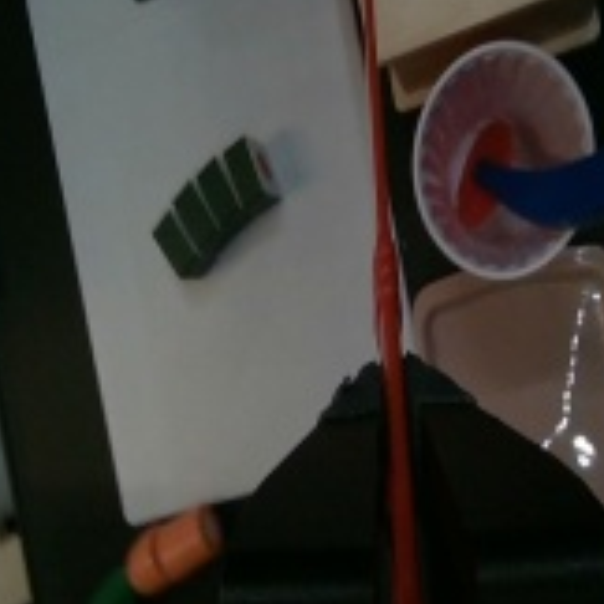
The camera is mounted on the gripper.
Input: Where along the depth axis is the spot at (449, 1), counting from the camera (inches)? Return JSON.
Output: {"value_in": 12.6}
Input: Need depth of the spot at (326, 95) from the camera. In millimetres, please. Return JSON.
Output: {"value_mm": 448}
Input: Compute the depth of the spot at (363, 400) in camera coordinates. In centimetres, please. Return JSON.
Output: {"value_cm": 11.3}
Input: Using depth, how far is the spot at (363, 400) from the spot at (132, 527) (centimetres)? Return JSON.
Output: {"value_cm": 44.7}
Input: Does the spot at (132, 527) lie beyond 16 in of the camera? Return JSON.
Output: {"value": true}
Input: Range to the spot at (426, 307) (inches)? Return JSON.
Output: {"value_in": 16.9}
